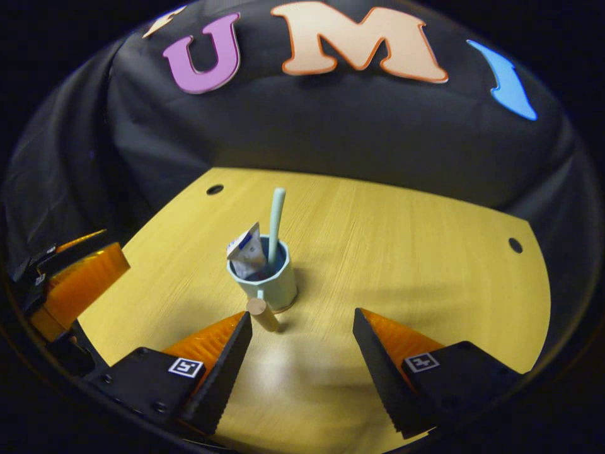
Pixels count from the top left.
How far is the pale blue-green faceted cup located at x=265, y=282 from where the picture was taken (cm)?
22 centimetres or so.
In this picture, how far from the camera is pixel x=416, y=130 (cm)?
Maybe 36 centimetres.
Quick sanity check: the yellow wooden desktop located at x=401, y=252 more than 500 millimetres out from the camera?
Nope.
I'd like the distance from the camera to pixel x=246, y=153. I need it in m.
About 0.54 metres.
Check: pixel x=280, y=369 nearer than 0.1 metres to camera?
Nope.
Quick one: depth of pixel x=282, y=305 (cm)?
27 centimetres.
